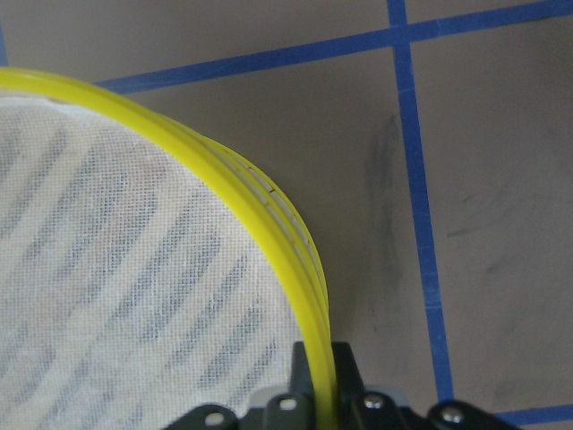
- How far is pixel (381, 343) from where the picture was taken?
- 25.4 centimeters.
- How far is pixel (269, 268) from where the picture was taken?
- 14.8 centimeters.
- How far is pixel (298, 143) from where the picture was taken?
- 24.5 centimeters.
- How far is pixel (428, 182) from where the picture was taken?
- 24.3 centimeters.
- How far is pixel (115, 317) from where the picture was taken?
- 15.7 centimeters.
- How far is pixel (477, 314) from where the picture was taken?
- 24.8 centimeters.
